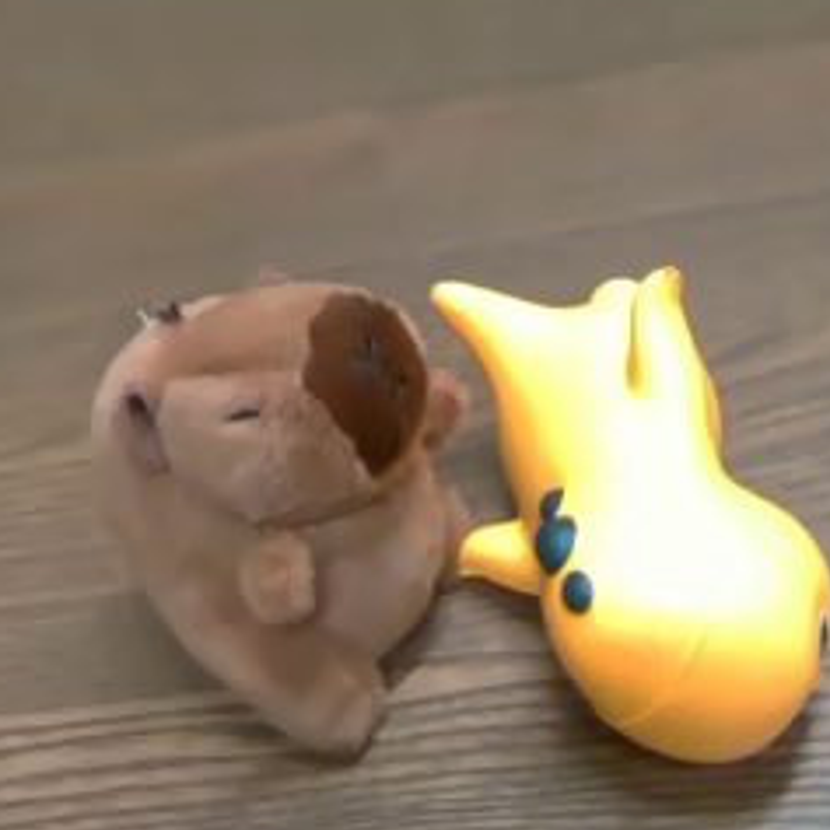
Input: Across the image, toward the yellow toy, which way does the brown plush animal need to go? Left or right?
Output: Right
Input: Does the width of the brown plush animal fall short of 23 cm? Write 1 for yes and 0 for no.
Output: 1
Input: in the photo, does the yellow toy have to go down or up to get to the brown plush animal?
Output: Up
